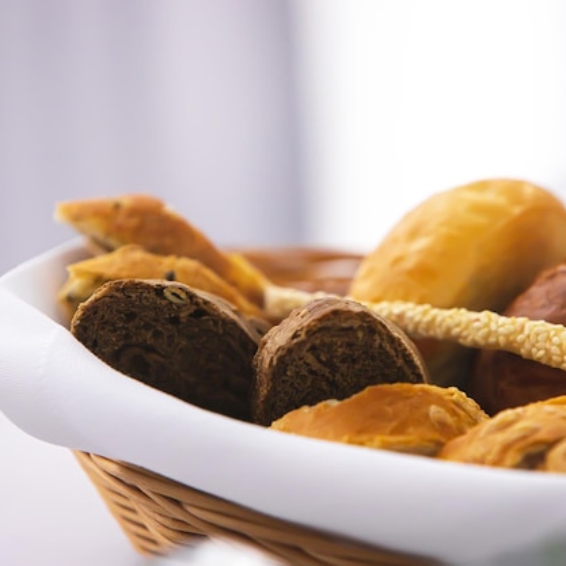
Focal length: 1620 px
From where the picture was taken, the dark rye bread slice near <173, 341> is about 49.4cm away.
